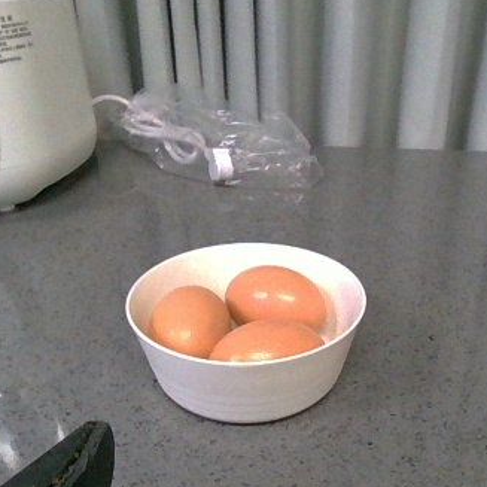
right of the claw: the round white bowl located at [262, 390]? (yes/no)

No

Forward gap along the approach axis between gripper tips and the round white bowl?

13.3 centimetres

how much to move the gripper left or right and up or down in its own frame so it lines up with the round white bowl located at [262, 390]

2.3 centimetres left / 9.3 centimetres down

